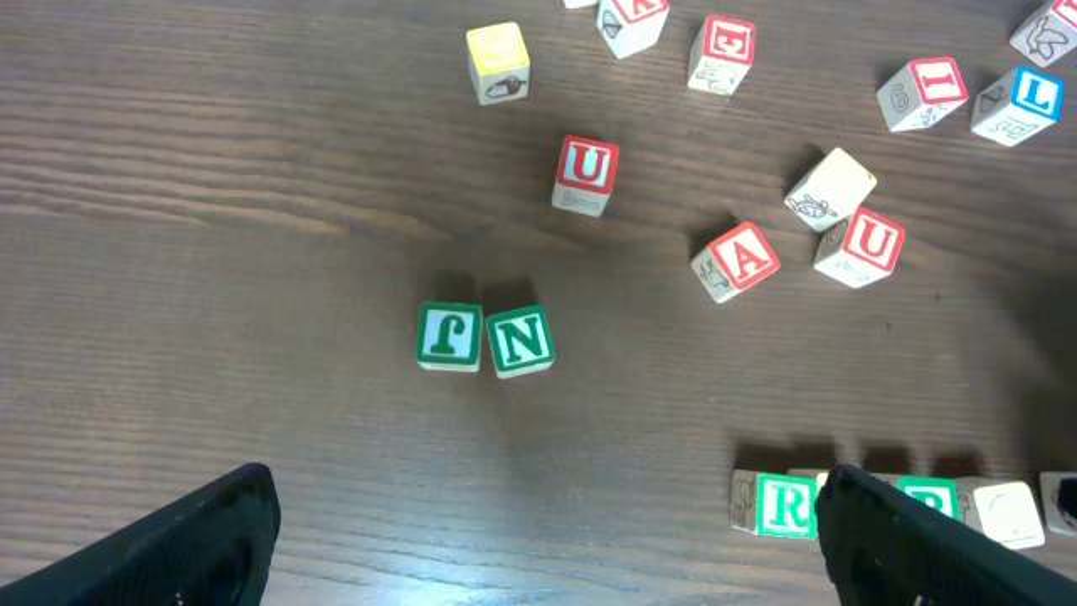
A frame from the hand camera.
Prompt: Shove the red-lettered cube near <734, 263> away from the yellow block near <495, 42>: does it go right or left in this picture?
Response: right

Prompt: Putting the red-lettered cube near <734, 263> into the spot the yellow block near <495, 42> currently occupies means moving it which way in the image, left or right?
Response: left

